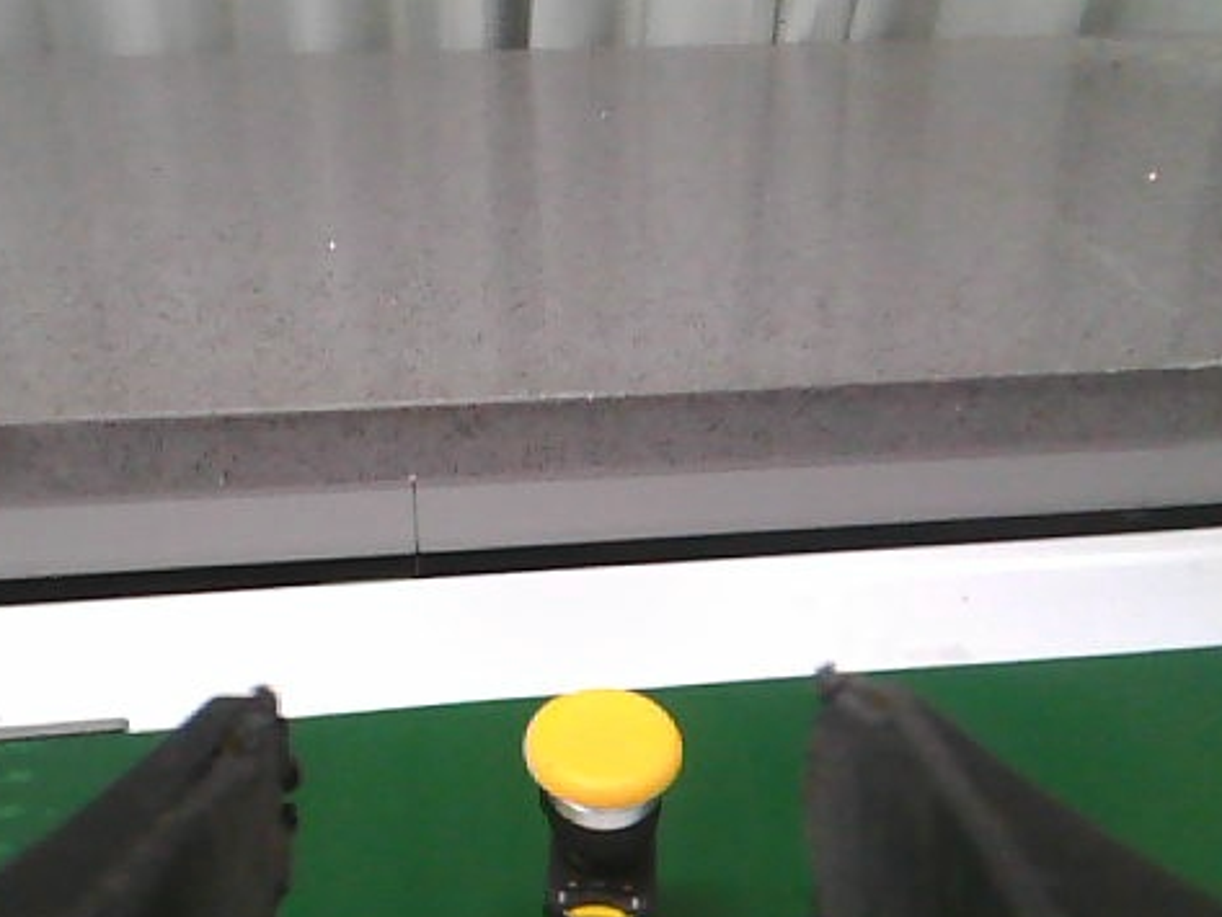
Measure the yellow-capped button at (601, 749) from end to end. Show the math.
Actual span ≈ 3.8 cm
Opposite edges: (525, 749), (680, 749)
Span in pixels = 680 − 525 = 155 px
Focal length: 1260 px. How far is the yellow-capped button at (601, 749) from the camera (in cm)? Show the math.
Depth = focal length × actual span ÷ span in pixels = 1260 × 3.8 ÷ 155 = 30.9 cm
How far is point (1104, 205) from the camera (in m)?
0.76
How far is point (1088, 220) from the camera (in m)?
0.74
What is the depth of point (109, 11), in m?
1.04
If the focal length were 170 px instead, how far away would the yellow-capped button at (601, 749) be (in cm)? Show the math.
Depth = focal length × actual span ÷ span in pixels = 170 × 3.8 ÷ 155 = 4.2 cm
